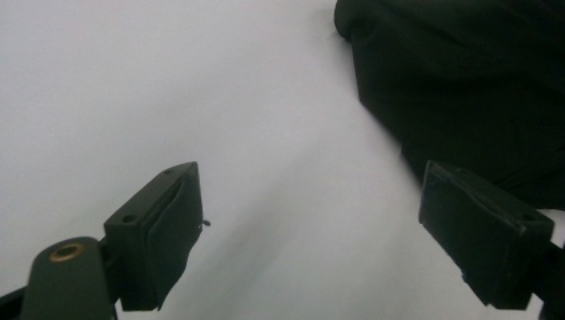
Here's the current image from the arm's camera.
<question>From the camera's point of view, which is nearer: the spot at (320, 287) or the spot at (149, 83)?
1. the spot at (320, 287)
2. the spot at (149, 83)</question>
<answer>1</answer>
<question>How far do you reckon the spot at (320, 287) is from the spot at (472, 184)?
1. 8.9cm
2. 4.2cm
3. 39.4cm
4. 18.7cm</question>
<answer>1</answer>
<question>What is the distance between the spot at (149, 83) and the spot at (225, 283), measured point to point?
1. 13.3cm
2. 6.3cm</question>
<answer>1</answer>
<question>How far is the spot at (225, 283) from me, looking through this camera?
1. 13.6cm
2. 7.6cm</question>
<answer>1</answer>
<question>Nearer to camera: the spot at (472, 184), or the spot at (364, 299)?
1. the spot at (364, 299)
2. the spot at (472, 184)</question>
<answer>2</answer>
